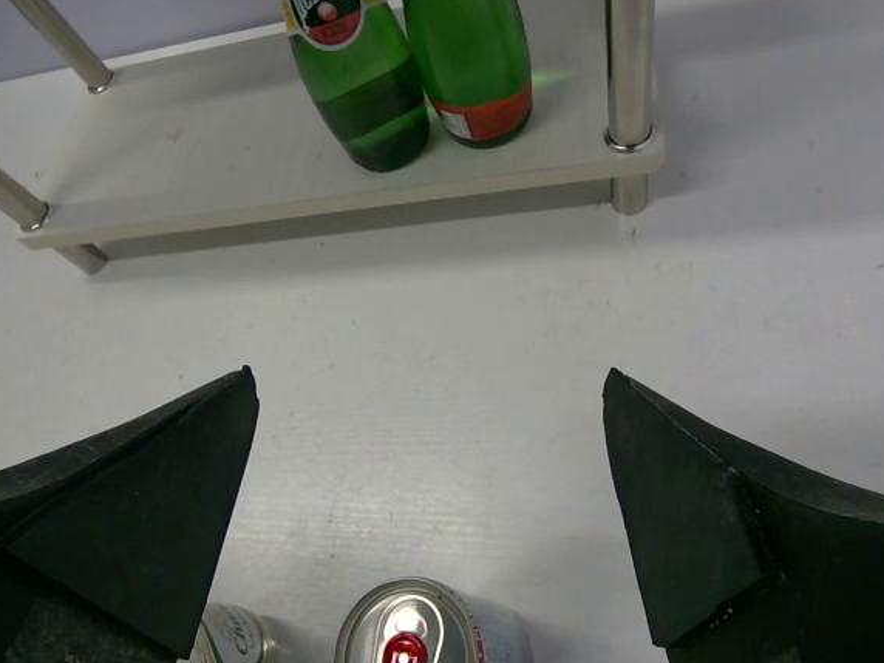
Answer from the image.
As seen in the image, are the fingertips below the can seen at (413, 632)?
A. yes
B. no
B. no
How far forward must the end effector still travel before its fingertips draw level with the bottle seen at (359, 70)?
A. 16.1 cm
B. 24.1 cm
B. 24.1 cm
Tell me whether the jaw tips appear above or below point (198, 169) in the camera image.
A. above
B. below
B. below
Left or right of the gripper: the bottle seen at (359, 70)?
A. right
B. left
B. left
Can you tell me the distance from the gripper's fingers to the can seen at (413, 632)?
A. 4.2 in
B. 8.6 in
A. 4.2 in
